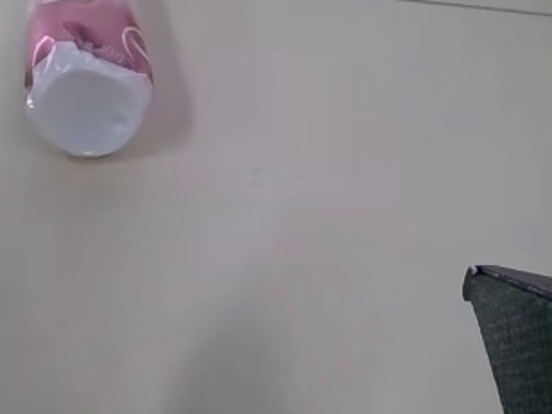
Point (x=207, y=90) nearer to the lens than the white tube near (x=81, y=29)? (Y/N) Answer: N
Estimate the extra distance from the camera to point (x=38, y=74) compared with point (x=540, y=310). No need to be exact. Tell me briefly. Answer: About 12 centimetres further away.
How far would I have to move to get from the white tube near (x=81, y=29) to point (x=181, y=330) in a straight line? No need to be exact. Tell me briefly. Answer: It's about 10 centimetres.
